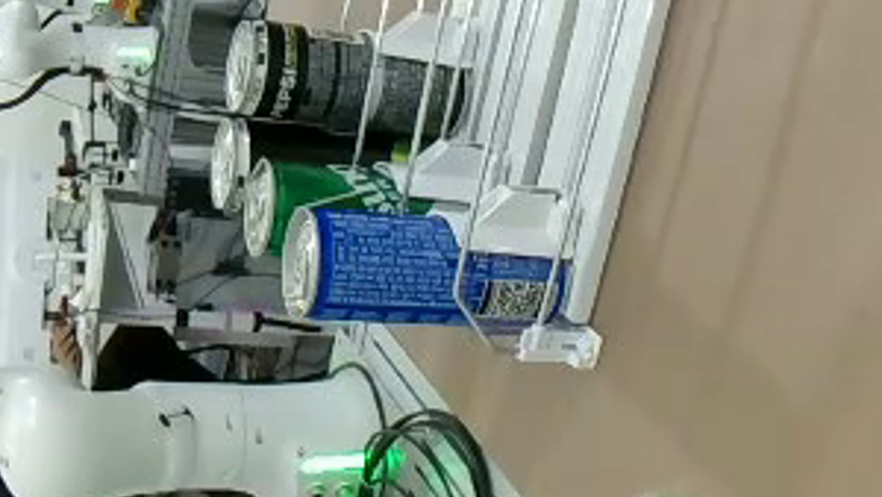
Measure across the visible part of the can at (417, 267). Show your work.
Physical size ~ 13.9 cm
Opposite edges: (283, 261), (567, 275)
Apparent size = sqrt((567 - 283)**2 + (275 - 261)**2) = 284 px
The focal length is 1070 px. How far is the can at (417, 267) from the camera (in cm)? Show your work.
Depth = focal length * physical size / apparent size = 1070 * 13.9 / 284 = 52.4 cm
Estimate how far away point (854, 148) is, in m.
0.370
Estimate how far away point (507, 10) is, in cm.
61.1
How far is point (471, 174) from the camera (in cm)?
59.9
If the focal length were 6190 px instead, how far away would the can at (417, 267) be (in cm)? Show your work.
Depth = focal length * physical size / apparent size = 6190 * 13.9 / 284 = 303.0 cm
